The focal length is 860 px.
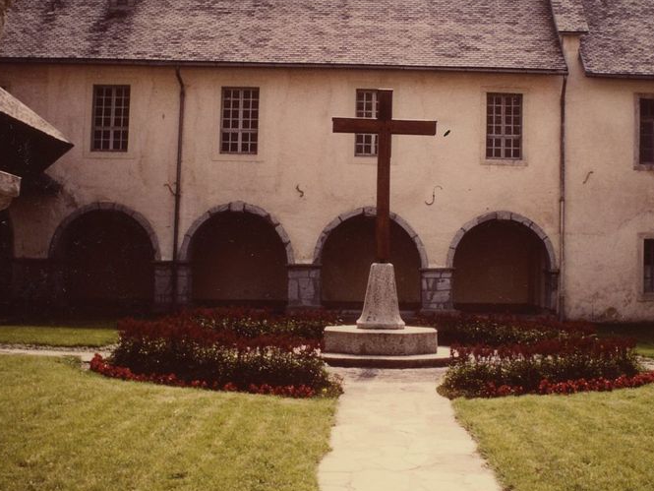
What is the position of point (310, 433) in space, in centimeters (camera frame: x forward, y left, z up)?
(791, 15, -171)

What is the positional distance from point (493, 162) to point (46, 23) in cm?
1184

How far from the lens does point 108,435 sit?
753cm

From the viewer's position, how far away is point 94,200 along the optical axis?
70.2ft

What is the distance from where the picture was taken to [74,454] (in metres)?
6.93

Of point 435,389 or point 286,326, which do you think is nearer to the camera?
point 435,389

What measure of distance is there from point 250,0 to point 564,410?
54.3ft

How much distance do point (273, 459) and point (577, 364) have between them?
539cm

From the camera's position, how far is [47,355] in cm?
1252

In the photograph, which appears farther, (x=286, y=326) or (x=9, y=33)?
(x=9, y=33)

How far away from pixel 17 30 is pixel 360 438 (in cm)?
1768

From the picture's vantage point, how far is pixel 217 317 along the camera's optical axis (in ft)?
50.3

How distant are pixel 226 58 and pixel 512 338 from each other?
10.5m

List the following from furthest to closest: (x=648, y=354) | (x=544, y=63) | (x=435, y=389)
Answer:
(x=544, y=63) > (x=648, y=354) > (x=435, y=389)

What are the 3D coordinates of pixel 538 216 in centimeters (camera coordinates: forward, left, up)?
(2069, -519, 70)

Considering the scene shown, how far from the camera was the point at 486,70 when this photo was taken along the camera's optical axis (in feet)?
66.6

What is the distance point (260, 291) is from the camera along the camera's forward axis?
2378 cm

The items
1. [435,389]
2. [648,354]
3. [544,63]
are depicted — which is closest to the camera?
[435,389]

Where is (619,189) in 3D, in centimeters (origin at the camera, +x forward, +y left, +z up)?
(2060, -720, 138)

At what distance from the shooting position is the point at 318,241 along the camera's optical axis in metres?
20.9

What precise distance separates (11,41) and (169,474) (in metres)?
17.8

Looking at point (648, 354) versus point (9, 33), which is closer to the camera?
point (648, 354)

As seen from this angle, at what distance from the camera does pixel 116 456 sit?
6.90 meters
